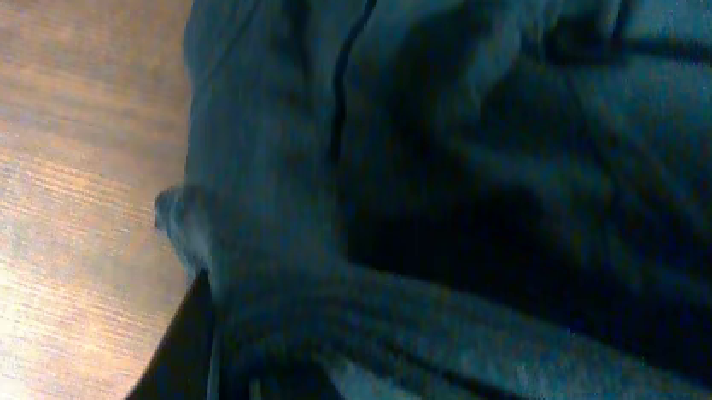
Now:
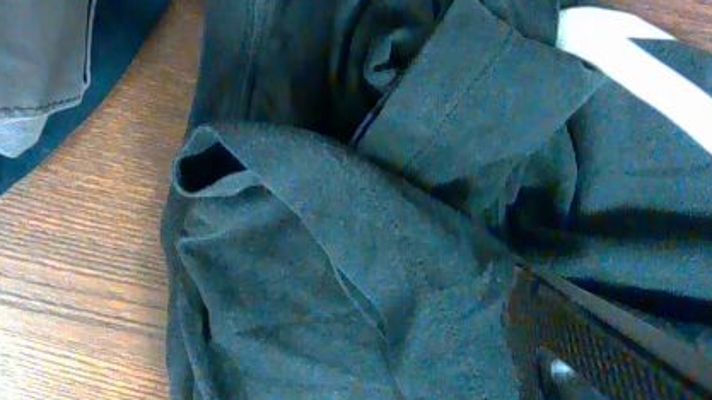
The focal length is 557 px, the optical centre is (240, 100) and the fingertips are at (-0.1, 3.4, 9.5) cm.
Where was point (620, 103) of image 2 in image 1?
out of view
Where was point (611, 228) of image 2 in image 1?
[657, 48]
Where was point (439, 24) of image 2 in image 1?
out of view
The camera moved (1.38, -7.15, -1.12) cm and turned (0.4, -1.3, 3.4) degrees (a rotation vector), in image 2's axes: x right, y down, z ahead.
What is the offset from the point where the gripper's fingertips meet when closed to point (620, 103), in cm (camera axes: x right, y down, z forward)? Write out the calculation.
Match in image 1: out of view, so can't triangulate
Estimated depth ≈ 20.6 cm
Right of the camera ≈ 14.3 cm
Down from the camera ≈ 0.1 cm
Offset = (right, down, depth) − fingertips = (14.3, 0.1, 20.6) − (-0.1, 3.4, 9.5) = (14.4, -3.3, 11.1) cm
If I closed now, would that point be between the fingertips? no
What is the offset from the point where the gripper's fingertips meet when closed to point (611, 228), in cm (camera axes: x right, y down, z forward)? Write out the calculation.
Match in image 1: (657, 48)
Lens distortion: small
Corrected for the turn = (657, 48) rotated by (-0.4, 1.3, -3.4) degrees = (673, 26)
Parallax in y = 26 − 228 = -202 px
Pixels from centre = 26 − 100 = -74 px
Depth = (focal length × move down − pixels from centre × move ahead) ÷ parallax = (557 × (-7.15) − (-74) × (-1.12)) ÷ (-202) = (-3982.55 − 82.88) ÷ (-202) = -4065.43 ÷ (-202) = 20.1 cm
Right of the camera ≈ 13.6 cm
Down from the camera ≈ 4.7 cm
Offset = (right, down, depth) − fingertips = (13.6, 4.7, 20.1) − (-0.1, 3.4, 9.5) = (13.7, 1.3, 10.6) cm
If I closed now, would that point be between the fingertips? no
